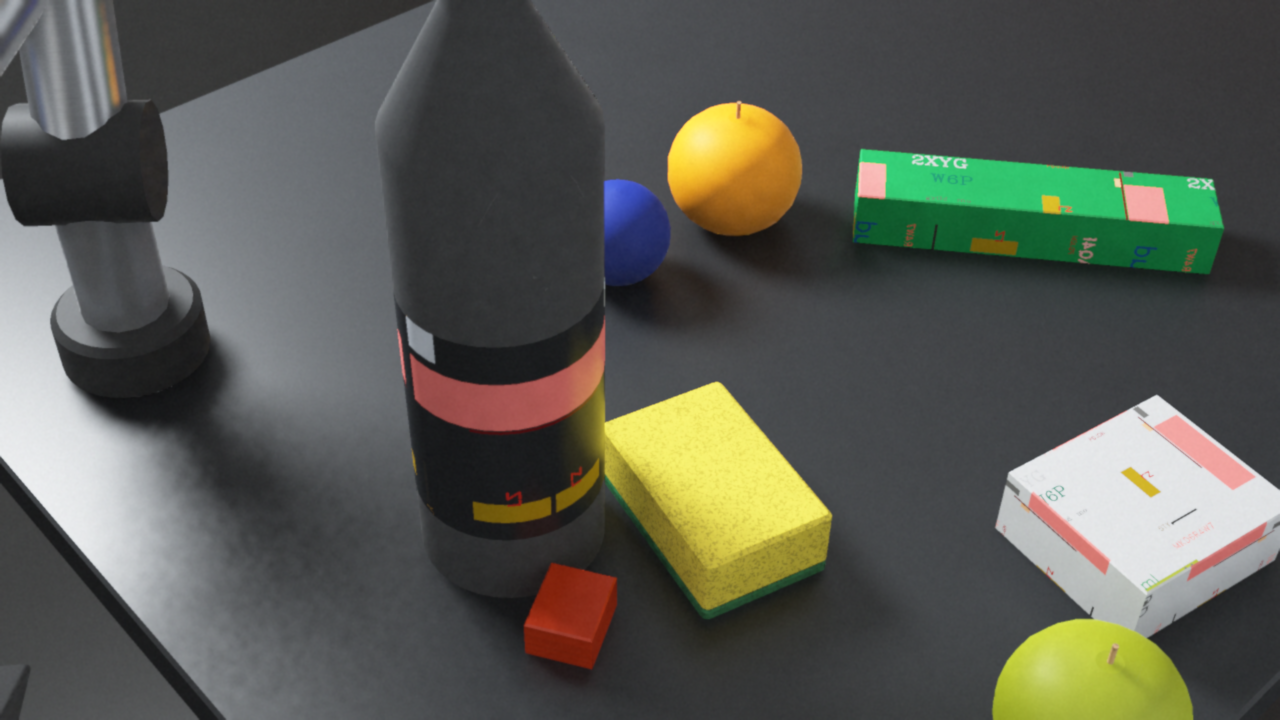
I want to know how far the surface at x=465, y=21 is from the camera. (in cm) Answer: 57.0 centimeters.
Tell me how much more distant the ball at x=633, y=232 is than the box at x=1142, y=517. (in cm) Answer: 13.9 centimeters farther.
So how far away from us is the block at x=570, y=615 in this picture, in cm? Answer: Its depth is about 70.6 centimeters.
Range to the surface at x=1186, y=34, in cm? Answer: 112.1 centimeters.
Find the depth of the surface at x=308, y=382. (in cm) Answer: It's 84.6 centimeters away.
What is the true 3D distance from the ball at x=633, y=232 to the box at x=1142, y=517, in cm? Answer: About 30.5 centimeters.
